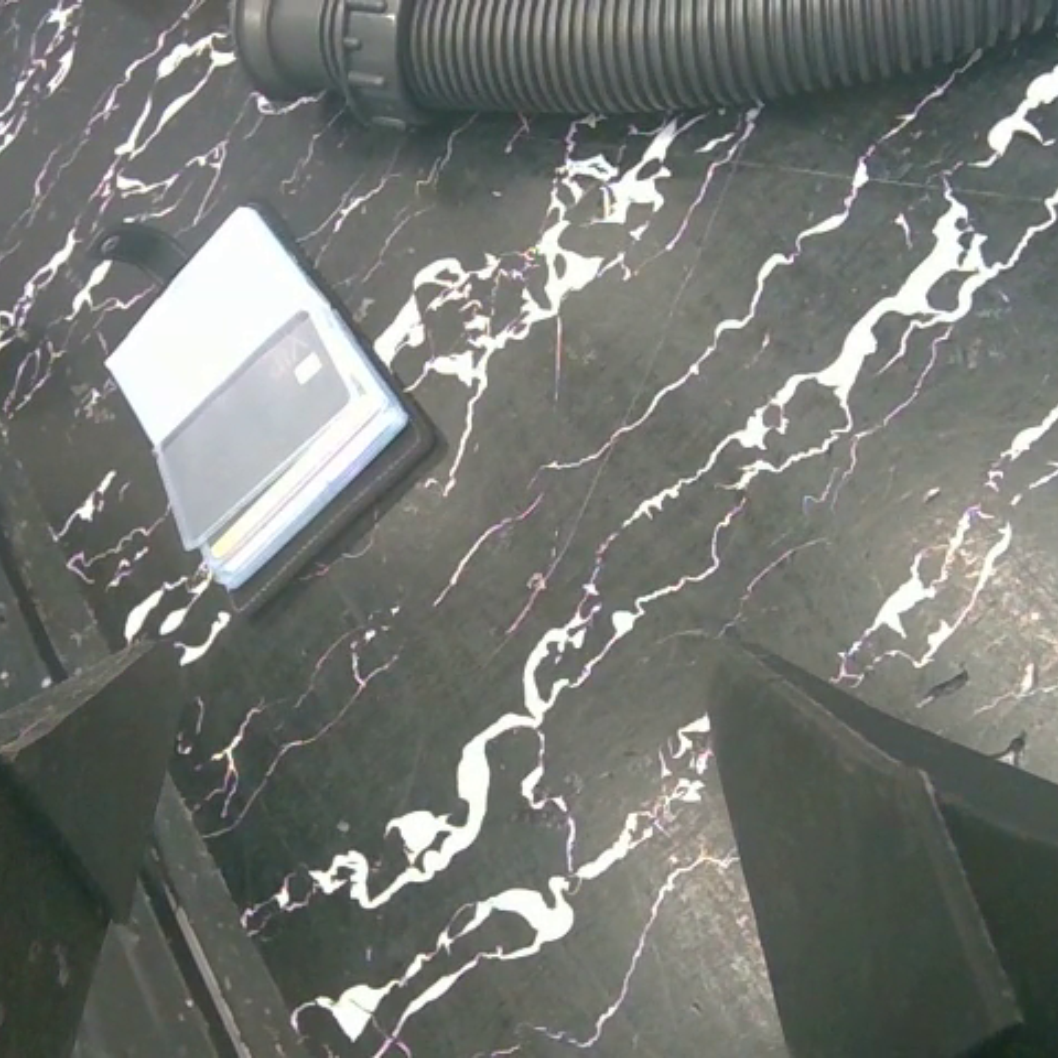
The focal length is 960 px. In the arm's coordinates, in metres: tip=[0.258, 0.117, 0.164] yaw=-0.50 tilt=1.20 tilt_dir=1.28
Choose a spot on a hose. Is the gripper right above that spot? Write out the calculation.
Hose: at (532, 56)
Spot straight below the gripper: (688, 727)
Offset right in the image: about -0.023 m
Offset up in the image: about 0.213 m
Image right, in the arm's axes = (cos(yaw), sin(yaw)) = (cos(-0.50), sin(-0.50)) = (0.878, -0.479)
Image up, in the arm's axes = (-sin(yaw), cos(yaw)) = (0.479, 0.878)
Move = offset right * image right + offset up * image up = -0.023 * (0.878, -0.479) + 0.213 * (0.479, 0.878) = (0.082, 0.198) m
Target = tip + move = (0.258, 0.117) + (0.082, 0.198) = (0.340, 0.315) m
Length of the move = sqrt(0.082^2 + 0.198^2) = 0.214 m
Lined up (within 0.02 m)? 0.214 >= 0.02, so no
